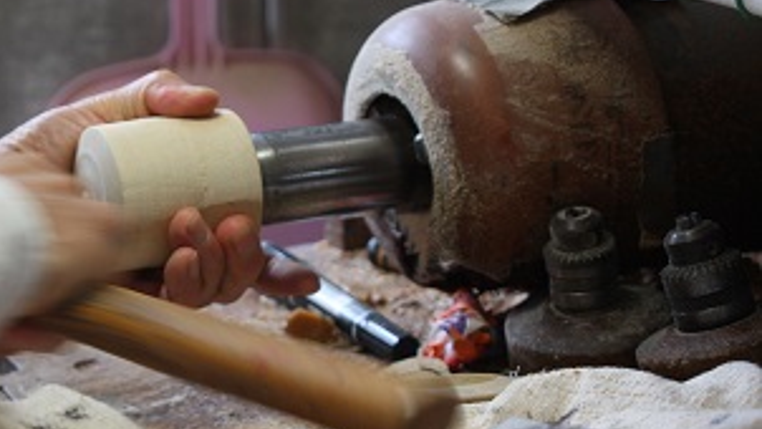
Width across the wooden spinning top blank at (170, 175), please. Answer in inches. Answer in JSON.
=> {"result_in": 2.4}
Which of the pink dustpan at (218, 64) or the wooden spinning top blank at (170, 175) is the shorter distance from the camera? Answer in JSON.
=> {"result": "wooden spinning top blank"}
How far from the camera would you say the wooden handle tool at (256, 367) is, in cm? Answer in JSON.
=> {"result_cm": 102.1}
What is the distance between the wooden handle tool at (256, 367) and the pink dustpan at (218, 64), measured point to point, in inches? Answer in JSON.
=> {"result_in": 50.8}
